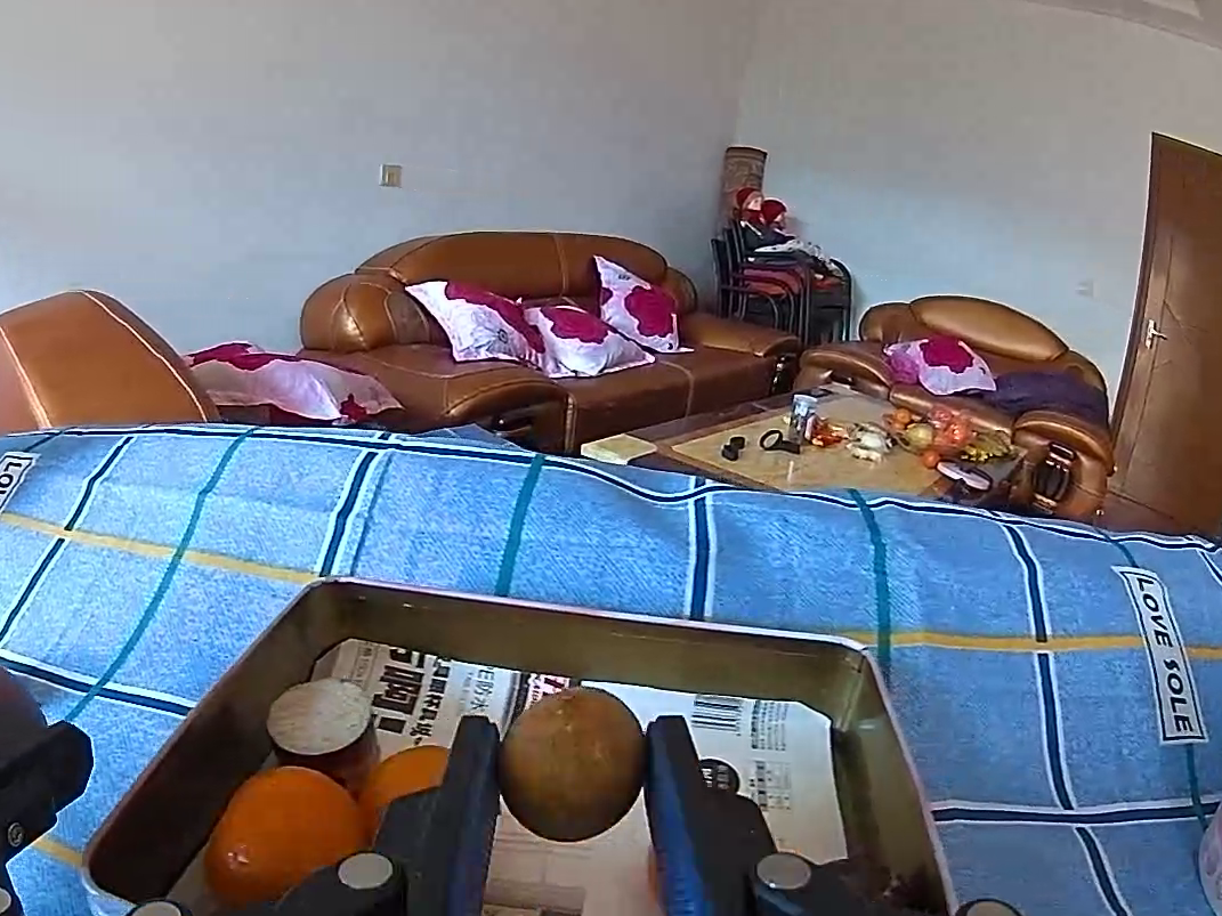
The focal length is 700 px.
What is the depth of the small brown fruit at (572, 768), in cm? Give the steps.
True size: about 2.6 cm
Edges: (572, 688), (572, 840)
Size in the image = 840 - 688 = 152 px
Distance from the camera = focal length * true size / size in the image = 700 * 2.6 / 152 = 12.0 cm
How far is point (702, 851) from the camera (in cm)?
8.2
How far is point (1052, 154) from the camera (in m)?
2.70
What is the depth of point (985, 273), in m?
3.21
